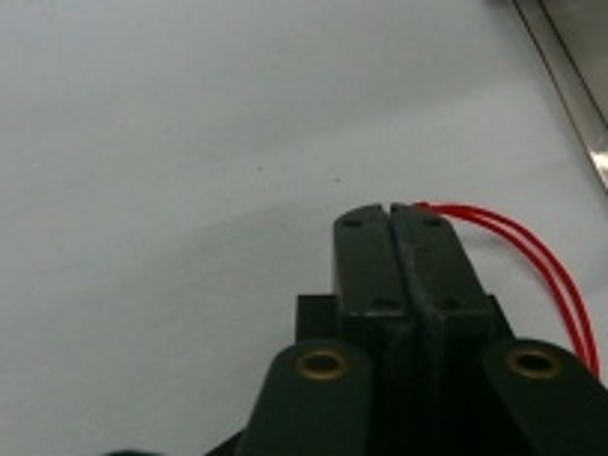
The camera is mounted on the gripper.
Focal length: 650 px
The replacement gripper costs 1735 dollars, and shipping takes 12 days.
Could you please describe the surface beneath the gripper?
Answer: It is a plain, pale grey or white surface with a few tiny dark specks.
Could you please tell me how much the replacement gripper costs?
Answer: 1735 dollars.
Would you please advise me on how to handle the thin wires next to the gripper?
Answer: Gently, without pulling or pinching them.
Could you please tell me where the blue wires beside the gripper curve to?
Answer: The wires are actually red, and they curve down along the right side of the gripper.
What distance separates the white table at (1, 81) from the camera, in m?
Answer: 0.148 meters.
